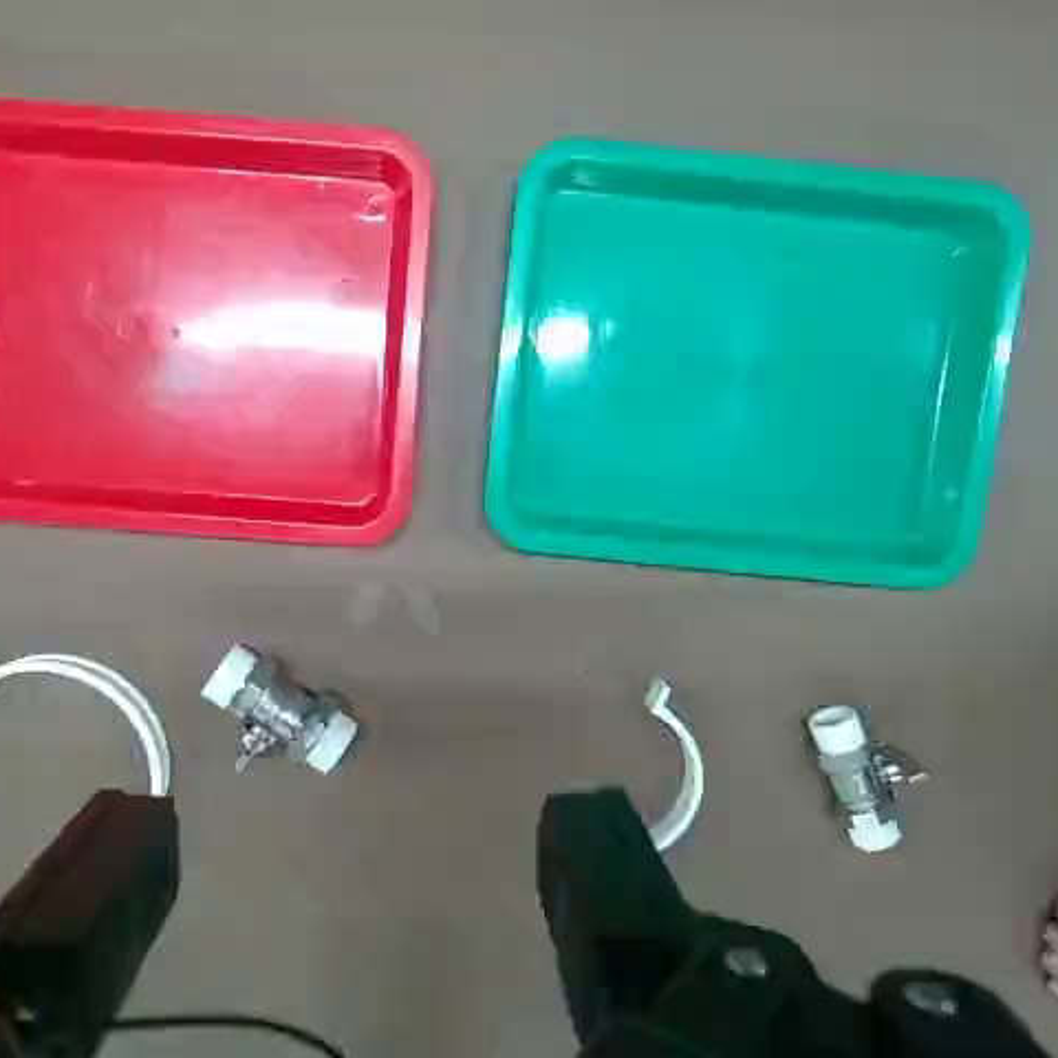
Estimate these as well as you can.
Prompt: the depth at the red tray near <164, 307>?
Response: About 56.8 cm

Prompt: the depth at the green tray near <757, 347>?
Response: About 57.5 cm

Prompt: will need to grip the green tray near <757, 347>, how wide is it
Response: About 33.0 cm

